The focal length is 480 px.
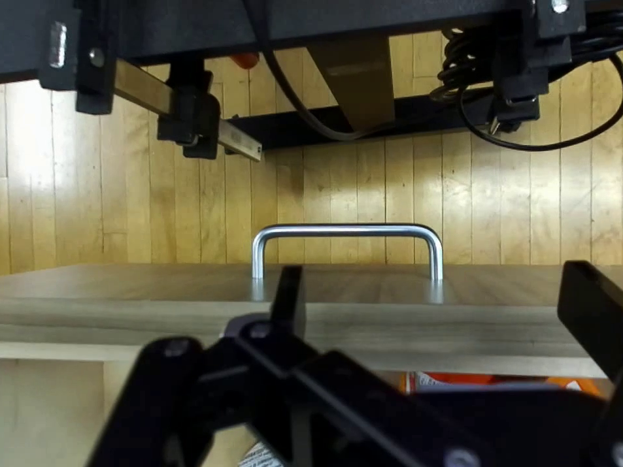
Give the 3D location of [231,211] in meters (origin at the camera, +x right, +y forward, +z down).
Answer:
(-0.170, 1.044, -0.047)

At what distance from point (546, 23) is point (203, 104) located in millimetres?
203

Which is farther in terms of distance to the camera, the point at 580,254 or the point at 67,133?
the point at 67,133

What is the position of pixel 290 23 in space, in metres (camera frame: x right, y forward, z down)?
(-0.010, 0.244, -0.107)

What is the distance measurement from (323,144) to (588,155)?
52.5 cm

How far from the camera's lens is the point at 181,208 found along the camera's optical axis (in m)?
1.065

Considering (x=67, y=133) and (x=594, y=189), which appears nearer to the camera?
(x=594, y=189)

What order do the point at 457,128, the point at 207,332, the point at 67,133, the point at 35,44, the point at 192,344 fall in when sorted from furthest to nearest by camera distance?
1. the point at 67,133
2. the point at 457,128
3. the point at 35,44
4. the point at 207,332
5. the point at 192,344

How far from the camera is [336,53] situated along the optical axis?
0.501 meters

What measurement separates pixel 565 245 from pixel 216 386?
0.956 meters

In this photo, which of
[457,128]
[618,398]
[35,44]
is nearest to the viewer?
[618,398]

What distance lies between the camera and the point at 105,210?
1.100 m

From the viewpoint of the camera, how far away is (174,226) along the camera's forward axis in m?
1.065

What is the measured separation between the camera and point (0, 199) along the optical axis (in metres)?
1.153

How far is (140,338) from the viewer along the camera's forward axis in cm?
22.5

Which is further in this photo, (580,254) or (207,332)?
(580,254)

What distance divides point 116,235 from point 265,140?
16.02 inches

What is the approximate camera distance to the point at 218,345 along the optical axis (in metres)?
0.122

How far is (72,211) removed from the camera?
1115 mm

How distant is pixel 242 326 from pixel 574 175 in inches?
38.28

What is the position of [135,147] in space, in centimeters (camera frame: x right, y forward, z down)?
(-39.0, 109.7, -19.3)

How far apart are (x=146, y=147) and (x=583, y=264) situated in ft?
3.501

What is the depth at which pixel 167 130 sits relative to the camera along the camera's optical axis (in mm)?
297
